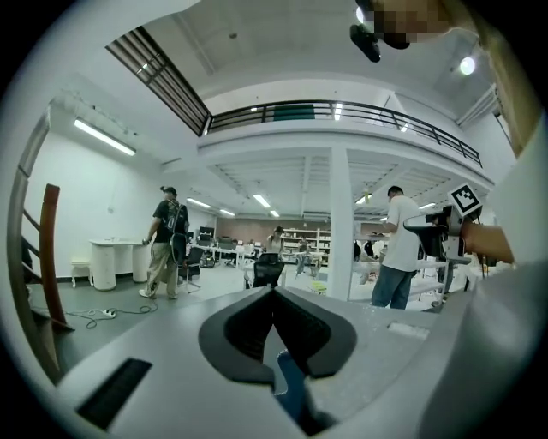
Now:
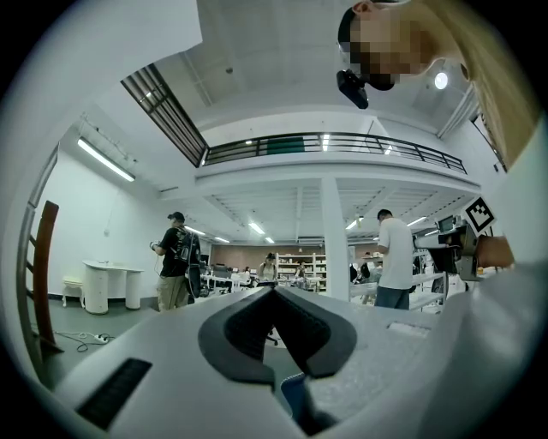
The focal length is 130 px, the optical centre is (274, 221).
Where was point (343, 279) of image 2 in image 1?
[347, 256]
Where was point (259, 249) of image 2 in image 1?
[263, 223]
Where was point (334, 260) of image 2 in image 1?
[338, 238]
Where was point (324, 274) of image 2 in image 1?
[327, 250]
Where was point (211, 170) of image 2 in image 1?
[215, 138]
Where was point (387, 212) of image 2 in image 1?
[398, 189]
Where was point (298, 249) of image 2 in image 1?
[303, 224]
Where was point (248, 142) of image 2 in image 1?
[254, 109]
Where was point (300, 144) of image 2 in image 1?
[309, 111]
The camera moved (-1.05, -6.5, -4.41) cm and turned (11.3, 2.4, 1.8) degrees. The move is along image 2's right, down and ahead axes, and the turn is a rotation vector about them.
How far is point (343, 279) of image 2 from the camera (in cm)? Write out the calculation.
Same point in image 1: (347, 256)
Lens distortion: too large to triangulate
Estimated depth ≈ 147.2 cm
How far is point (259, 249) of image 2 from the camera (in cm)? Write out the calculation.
Same point in image 1: (263, 223)
Lens distortion: small
Without the rotation = (263, 223) rotated by (-11.3, -2.4, -1.8) degrees = (258, 250)
Disparity in x = 258 - 259 = -1 px, too small to triangulate
Estimated depth ≈ 586.8 cm
